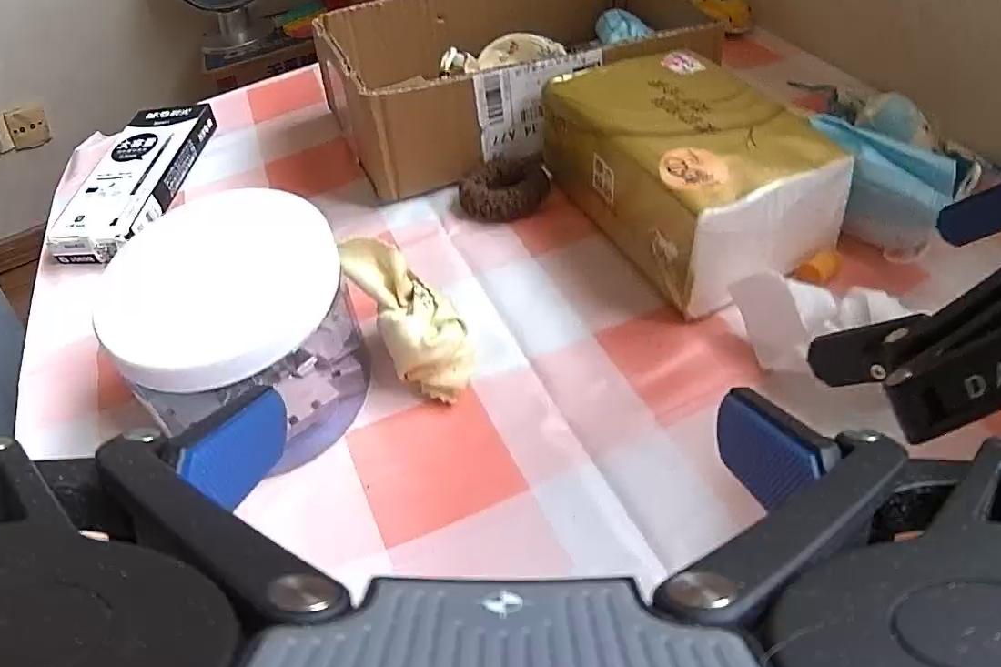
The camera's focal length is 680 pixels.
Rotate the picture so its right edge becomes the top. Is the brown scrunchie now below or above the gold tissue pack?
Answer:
below
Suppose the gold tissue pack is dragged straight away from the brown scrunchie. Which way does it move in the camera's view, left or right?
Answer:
right
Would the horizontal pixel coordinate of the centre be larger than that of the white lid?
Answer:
yes
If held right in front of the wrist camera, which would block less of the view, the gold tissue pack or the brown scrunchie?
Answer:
the brown scrunchie
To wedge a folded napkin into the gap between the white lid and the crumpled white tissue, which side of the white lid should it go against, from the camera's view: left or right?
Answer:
right
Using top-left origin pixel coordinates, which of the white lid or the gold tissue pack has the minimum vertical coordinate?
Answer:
the gold tissue pack
